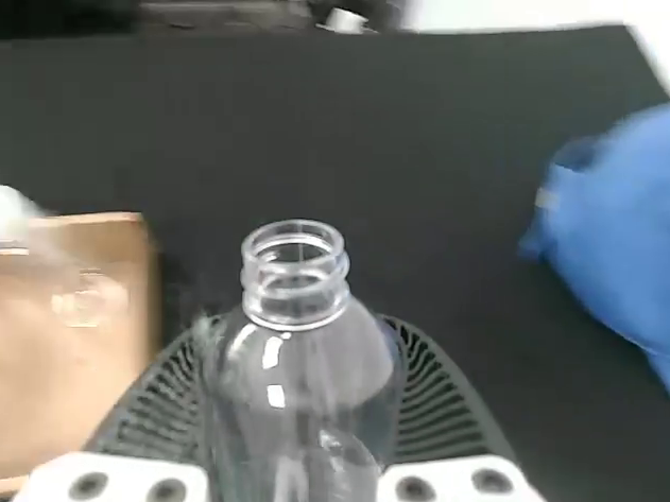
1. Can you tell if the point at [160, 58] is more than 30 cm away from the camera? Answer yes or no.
Yes.
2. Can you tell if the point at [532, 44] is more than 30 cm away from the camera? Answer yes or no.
Yes.
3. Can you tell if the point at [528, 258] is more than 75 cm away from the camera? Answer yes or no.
No.
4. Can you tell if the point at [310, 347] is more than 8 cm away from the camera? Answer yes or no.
Yes.
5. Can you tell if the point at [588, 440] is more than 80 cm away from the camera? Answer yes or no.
No.
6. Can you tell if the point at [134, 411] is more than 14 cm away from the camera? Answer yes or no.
No.
